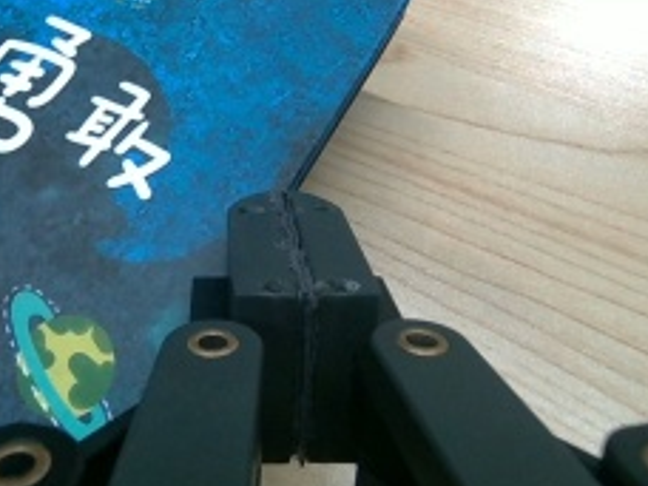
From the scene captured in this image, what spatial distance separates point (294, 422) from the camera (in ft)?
0.260

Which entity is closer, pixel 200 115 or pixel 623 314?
pixel 200 115

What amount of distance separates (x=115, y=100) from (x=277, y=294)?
0.065 metres

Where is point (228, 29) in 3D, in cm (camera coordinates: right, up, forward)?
(-2.0, 4.5, 12.6)

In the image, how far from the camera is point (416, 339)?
7.6 cm

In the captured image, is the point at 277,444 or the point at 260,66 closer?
the point at 277,444

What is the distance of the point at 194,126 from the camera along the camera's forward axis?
0.115 metres

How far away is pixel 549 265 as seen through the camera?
5.53 inches

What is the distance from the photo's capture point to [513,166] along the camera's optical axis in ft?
0.495

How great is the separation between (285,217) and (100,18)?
0.070 meters

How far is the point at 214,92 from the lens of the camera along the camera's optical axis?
4.67 inches

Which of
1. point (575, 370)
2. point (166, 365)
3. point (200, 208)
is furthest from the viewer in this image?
point (575, 370)

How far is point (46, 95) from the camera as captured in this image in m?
0.116

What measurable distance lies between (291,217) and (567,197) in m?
0.082

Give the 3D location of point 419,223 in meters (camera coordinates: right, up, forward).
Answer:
(0.021, 0.005, 0.143)

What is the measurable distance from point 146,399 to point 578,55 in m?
0.149

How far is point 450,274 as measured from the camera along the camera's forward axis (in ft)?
0.453

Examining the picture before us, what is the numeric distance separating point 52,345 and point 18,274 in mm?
15

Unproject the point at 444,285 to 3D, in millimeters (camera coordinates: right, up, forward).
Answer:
(25, -9, 137)

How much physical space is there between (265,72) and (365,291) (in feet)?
0.206

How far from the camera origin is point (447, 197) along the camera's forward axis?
0.146m

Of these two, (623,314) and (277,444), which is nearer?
(277,444)

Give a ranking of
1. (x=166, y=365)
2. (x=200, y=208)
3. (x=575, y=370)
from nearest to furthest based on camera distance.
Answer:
(x=166, y=365) < (x=200, y=208) < (x=575, y=370)
